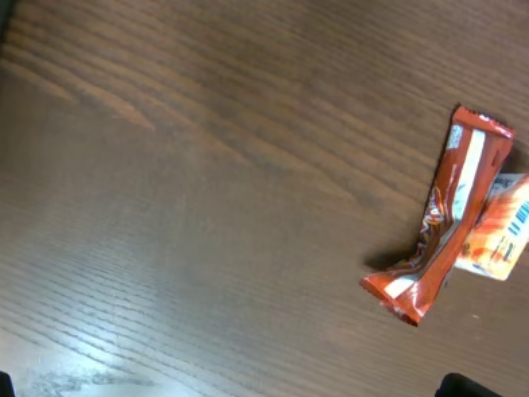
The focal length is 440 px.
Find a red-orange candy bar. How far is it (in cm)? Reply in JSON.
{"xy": [405, 287], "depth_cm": 31.2}
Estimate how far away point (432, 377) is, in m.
0.36
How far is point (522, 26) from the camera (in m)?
0.34
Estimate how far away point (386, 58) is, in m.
0.33
